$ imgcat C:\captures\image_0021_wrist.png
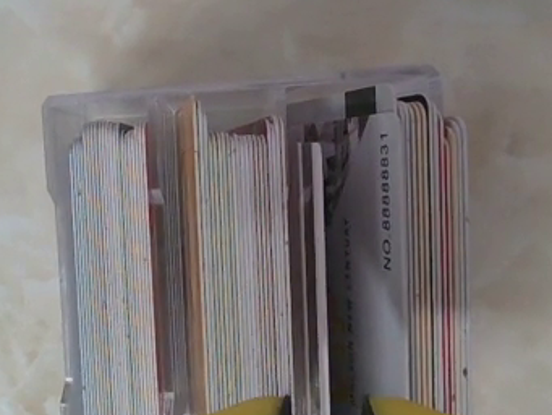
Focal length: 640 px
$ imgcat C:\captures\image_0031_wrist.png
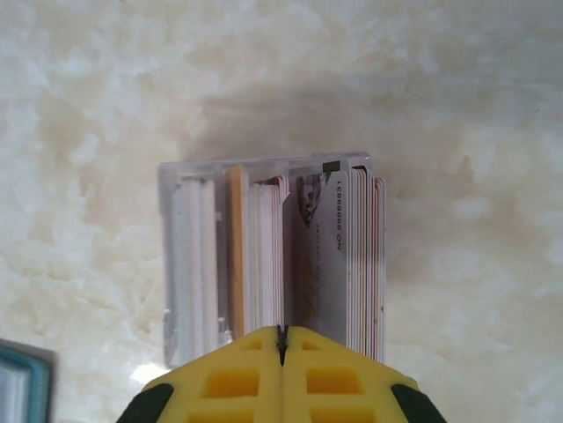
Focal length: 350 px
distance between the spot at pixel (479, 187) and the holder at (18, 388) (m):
0.317
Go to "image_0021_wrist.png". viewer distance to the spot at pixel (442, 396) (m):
0.119
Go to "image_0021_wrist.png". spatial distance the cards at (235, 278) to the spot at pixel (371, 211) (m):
0.031
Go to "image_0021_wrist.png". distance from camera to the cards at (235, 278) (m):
0.130
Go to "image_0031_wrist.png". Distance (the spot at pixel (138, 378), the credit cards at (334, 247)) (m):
0.184
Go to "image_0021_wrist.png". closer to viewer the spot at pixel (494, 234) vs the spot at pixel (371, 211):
spot at pixel (371, 211)
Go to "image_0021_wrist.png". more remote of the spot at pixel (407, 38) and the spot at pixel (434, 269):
spot at pixel (407, 38)
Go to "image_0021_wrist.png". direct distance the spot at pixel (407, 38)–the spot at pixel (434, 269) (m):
0.090
